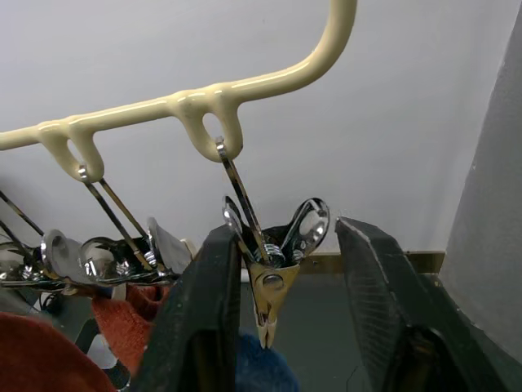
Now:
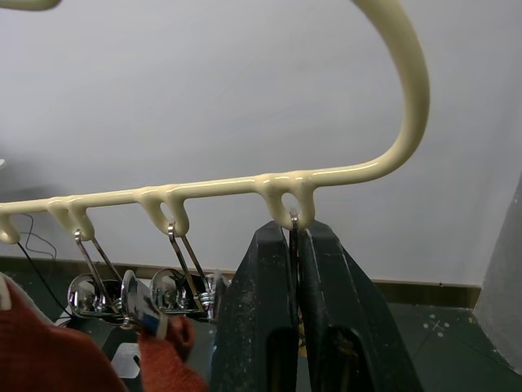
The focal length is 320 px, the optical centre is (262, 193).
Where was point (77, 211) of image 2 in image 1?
moved
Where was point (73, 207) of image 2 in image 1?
moved
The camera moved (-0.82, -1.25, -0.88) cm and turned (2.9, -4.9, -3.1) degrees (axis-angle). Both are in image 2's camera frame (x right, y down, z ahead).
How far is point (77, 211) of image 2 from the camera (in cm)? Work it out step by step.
Match in image 1: it moved, so can't triangulate
Depth ≈ 11.4 cm
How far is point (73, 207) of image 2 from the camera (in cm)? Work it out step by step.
Match in image 1: it moved, so can't triangulate
Depth ≈ 11.3 cm
